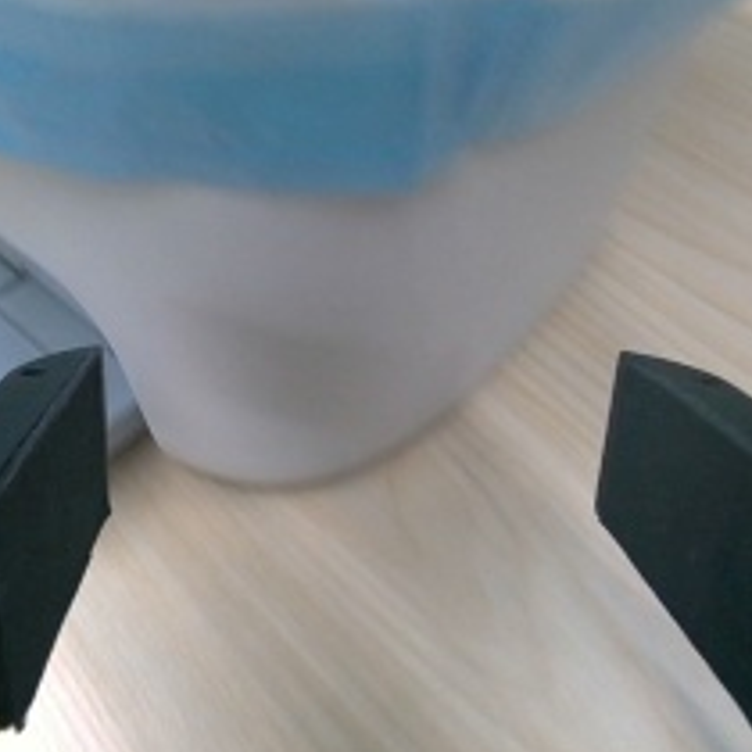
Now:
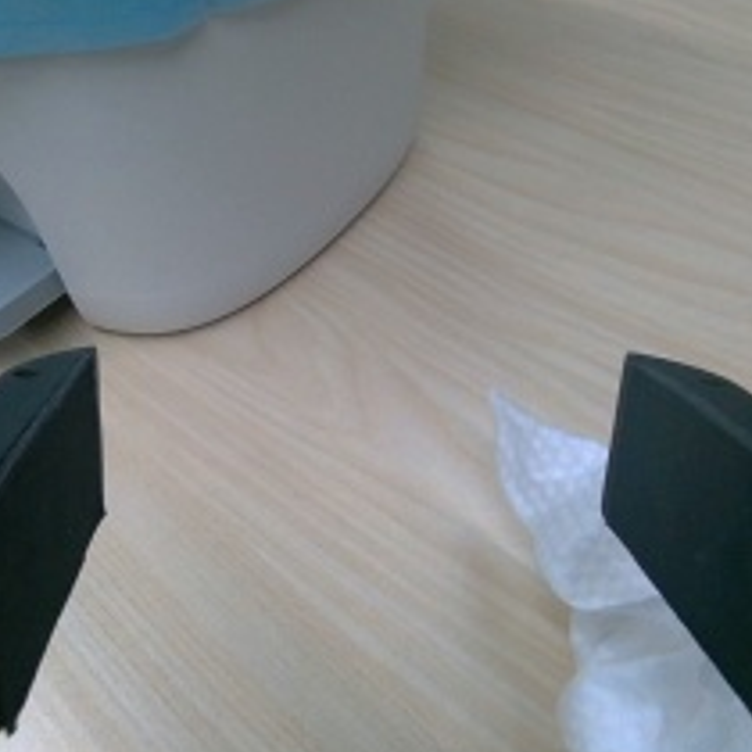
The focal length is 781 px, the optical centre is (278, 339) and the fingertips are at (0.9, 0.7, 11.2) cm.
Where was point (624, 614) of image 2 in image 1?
out of view
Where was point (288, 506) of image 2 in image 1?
out of view
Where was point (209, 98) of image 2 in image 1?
[412, 245]
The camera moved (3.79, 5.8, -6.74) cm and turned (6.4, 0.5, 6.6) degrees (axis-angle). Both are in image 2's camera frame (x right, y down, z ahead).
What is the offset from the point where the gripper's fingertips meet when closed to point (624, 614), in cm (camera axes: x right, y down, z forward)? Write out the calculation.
Match in image 1: out of view, so can't triangulate
Depth ≈ 17.1 cm
Right of the camera = (x − centre x) × depth / focal length = (624 − 278) × 17.1 / 781 = 7.6 cm
Down from the camera = (y − centre y) × depth / focal length = (614 − 339) × 17.1 / 781 = 6.0 cm
From the fingertips = (right, down, depth) − fingertips = (7.6, 6.0, 17.1) − (0.9, 0.7, 11.2) = (6.7, 5.3, 5.9) cm
Between the fingers? no
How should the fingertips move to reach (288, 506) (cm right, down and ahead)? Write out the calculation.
Match in image 1: out of view, so can't triangulate
Depth ≈ 21.0 cm
Right of the camera = (x − centre x) × depth / focal length = (288 − 278) × 21.0 / 781 = 0.3 cm
Down from the camera = (y − centre y) × depth / focal length = (506 − 339) × 21.0 / 781 = 4.5 cm
From the fingertips = (right, down, depth) − fingertips = (0.3, 4.5, 21.0) − (0.9, 0.7, 11.2) = (-0.6, 3.8, 9.8) cm
Between the fingers? no
